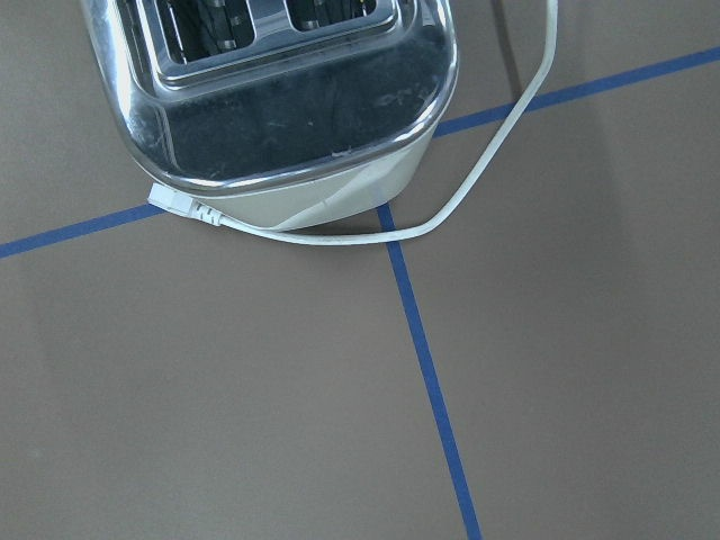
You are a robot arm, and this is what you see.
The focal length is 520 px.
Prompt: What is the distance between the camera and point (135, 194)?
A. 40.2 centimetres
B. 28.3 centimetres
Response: A.

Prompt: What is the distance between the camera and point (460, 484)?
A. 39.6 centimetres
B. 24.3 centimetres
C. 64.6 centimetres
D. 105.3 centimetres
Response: A.

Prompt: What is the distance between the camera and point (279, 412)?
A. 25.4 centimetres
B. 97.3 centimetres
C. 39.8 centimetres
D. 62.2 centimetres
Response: C.

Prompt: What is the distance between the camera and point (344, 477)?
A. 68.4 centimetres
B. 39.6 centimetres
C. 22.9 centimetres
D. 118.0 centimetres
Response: B.

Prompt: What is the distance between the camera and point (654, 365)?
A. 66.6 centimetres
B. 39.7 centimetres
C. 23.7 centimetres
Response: B.

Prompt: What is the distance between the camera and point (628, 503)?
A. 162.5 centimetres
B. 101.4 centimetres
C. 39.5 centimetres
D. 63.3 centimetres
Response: C.

